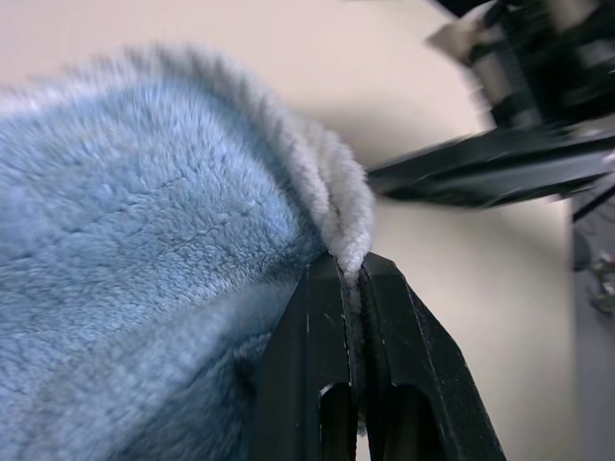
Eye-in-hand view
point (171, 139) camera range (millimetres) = 97
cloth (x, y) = (142, 239)
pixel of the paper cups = Paper cups not found
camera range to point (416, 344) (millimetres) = 64
